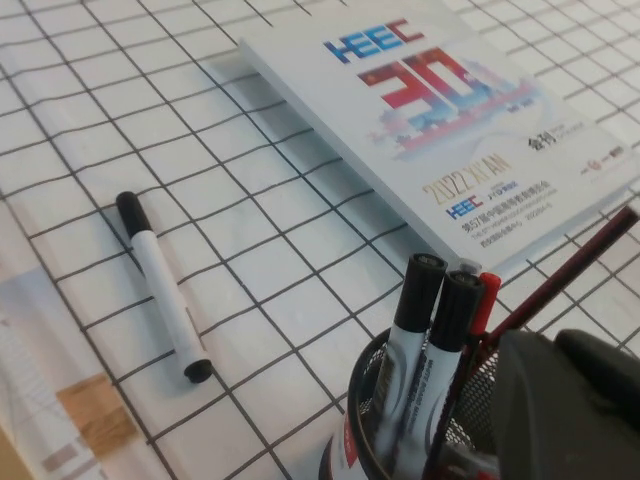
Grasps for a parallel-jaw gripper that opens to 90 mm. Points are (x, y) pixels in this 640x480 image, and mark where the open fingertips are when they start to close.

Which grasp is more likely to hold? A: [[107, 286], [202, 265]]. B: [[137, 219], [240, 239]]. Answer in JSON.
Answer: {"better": "A", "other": "finger_hits_object"}

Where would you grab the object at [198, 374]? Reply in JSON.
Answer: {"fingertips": [[129, 290], [188, 274]]}

